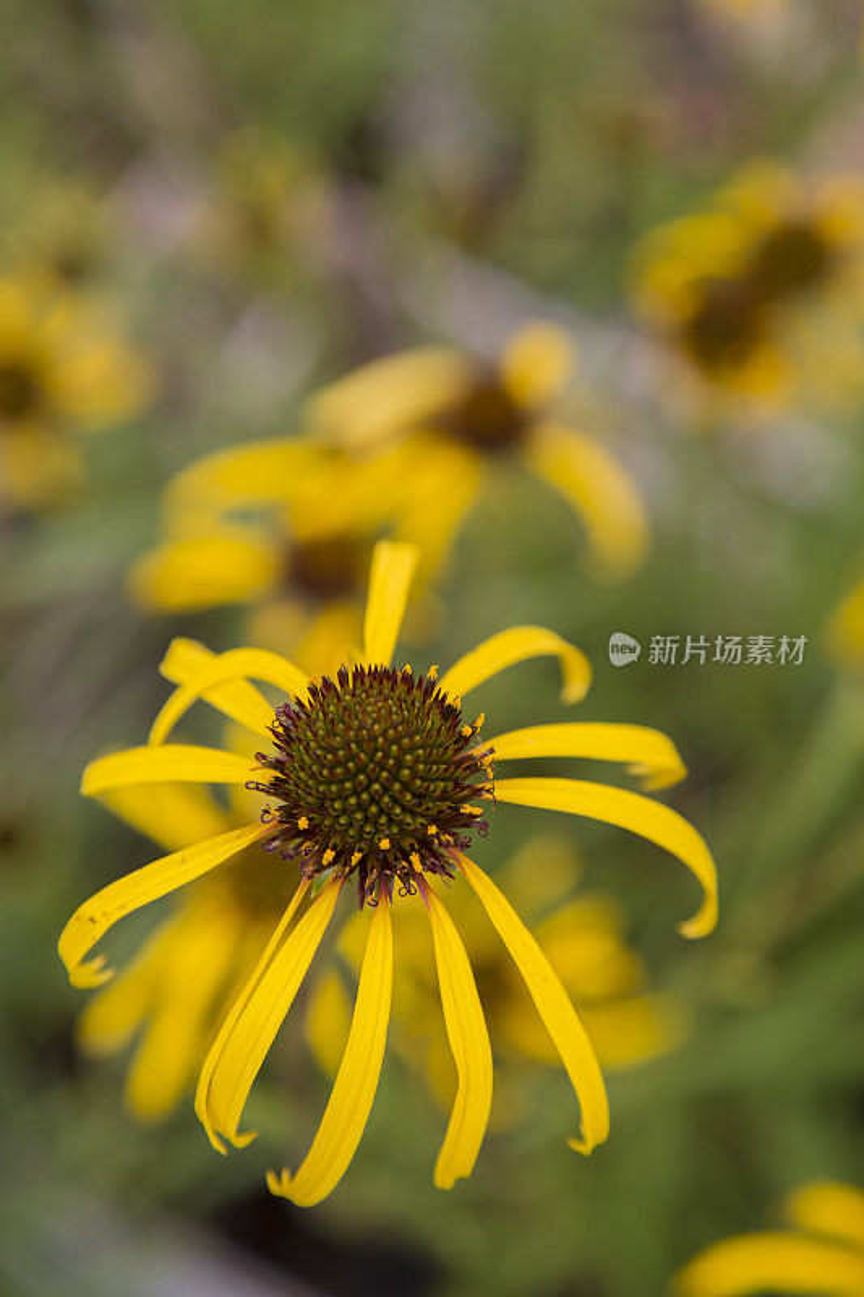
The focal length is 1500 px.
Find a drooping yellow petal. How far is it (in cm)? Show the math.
Pixel: (349, 1075)
Edges: (310, 1205), (388, 903)
Apparent span = sqrt((388 - 310)**2 + (1205 - 903)**2) = 312 px
Physical span ~ 3.5 cm
Depth = focal length * physical span / apparent span = 1500 * 3.5 / 312 = 16.8 cm
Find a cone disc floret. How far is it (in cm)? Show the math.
Pixel: (373, 780)
Edges: (292, 858), (457, 702)
Apparent span = sqrt((457 - 292)**2 + (858 - 702)**2) = 227 px
Physical span ~ 3.0 cm
Depth = focal length * physical span / apparent span = 1500 * 3.0 / 227 = 19.8 cm
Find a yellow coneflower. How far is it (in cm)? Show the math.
Pixel: (381, 838)
Edges: (284, 1194), (415, 552)
Apparent span = sqrt((415 - 284)**2 + (1194 - 552)**2) = 655 px
Physical span ~ 8.4 cm
Depth = focal length * physical span / apparent span = 1500 * 8.4 / 655 = 19.2 cm
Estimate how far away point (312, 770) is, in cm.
19.9
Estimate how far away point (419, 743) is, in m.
0.204
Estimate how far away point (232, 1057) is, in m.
0.171
